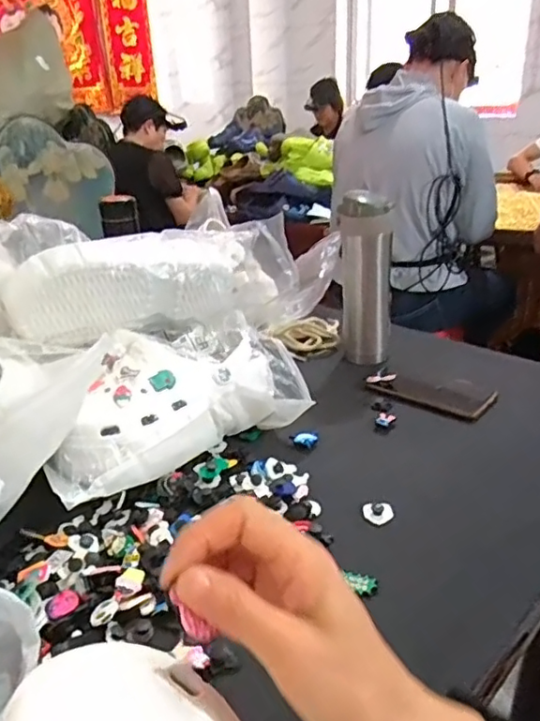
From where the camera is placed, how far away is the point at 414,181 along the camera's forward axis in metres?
1.39

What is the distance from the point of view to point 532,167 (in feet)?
8.44

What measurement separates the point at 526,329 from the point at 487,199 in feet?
1.48

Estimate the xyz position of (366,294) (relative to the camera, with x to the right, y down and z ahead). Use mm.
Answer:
(128, -87, 777)

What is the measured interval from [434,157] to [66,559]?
48.12 inches

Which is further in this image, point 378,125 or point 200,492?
point 378,125

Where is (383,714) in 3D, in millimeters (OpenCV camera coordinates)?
(48, 149, 245)

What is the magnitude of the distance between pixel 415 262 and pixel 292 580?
1.31 m

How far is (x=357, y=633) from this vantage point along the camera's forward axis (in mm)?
259

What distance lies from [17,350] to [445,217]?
1.16 m

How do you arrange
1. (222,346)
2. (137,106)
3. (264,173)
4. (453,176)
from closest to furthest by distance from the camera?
(222,346), (453,176), (137,106), (264,173)

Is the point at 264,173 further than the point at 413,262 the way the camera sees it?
Yes

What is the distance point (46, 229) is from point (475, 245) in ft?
4.14

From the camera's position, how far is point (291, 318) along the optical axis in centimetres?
93.3

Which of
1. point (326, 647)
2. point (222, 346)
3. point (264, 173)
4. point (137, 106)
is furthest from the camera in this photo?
point (264, 173)

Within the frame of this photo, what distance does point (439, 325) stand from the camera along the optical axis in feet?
4.93

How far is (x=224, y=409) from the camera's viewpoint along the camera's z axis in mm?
614

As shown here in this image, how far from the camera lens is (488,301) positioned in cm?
171.9

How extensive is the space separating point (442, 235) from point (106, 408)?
1.13 metres

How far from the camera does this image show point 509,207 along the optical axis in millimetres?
2084

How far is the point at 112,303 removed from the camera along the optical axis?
26.08 inches

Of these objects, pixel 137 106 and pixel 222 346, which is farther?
pixel 137 106

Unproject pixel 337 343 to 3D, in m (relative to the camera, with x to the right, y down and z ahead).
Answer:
(0.098, -0.024, 0.838)
